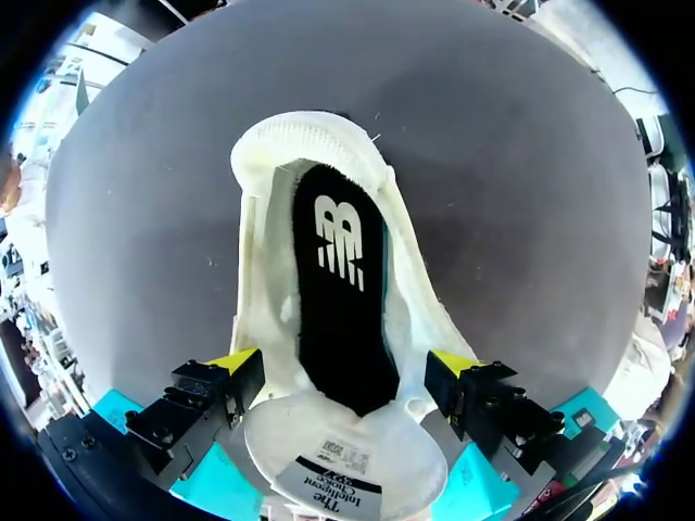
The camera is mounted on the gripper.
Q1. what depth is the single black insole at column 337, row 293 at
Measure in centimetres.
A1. approx. 15.0 centimetres

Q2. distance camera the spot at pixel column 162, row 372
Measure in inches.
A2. approx. 8.9 inches

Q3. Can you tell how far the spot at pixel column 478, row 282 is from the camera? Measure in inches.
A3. approx. 7.1 inches

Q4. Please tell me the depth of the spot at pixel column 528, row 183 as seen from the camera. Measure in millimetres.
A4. approx. 158 millimetres

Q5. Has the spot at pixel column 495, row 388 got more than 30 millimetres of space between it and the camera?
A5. yes

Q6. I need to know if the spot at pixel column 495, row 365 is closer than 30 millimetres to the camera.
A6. no

